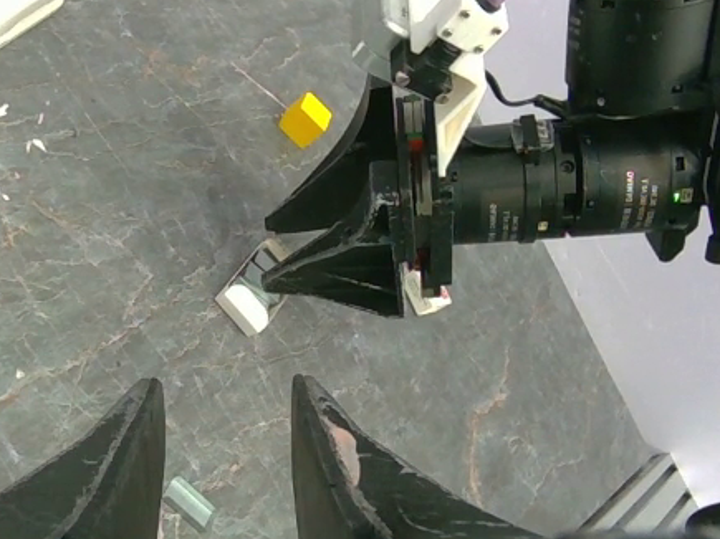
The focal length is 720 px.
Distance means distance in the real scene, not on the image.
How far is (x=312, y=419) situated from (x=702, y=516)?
1.592 ft

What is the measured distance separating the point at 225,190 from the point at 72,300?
149mm

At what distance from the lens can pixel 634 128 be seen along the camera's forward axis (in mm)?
341

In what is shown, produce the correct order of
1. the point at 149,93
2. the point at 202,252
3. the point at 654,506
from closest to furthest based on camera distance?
1. the point at 202,252
2. the point at 149,93
3. the point at 654,506

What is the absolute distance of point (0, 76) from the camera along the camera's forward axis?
0.349m

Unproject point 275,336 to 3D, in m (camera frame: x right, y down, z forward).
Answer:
(-0.051, 0.040, 0.422)

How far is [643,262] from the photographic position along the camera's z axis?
0.801 m

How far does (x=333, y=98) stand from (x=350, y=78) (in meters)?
0.051

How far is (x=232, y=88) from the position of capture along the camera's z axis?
50.5 centimetres

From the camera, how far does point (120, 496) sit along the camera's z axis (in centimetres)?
8.4

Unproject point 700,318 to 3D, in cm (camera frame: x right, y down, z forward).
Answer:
(33.3, 5.0, 77.7)

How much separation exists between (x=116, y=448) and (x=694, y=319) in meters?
0.775

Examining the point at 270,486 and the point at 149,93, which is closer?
the point at 270,486

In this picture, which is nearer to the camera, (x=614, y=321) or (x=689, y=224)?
(x=689, y=224)

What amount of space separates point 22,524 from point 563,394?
0.653 meters

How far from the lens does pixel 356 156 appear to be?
373mm

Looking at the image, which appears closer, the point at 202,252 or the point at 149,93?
the point at 202,252

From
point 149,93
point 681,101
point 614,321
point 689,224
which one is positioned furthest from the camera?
point 614,321

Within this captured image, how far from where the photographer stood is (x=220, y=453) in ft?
1.148

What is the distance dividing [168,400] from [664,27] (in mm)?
266

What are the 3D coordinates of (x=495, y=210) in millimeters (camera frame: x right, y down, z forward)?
(60, -27, 345)

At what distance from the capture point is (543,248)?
0.811m

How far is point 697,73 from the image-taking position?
0.320m
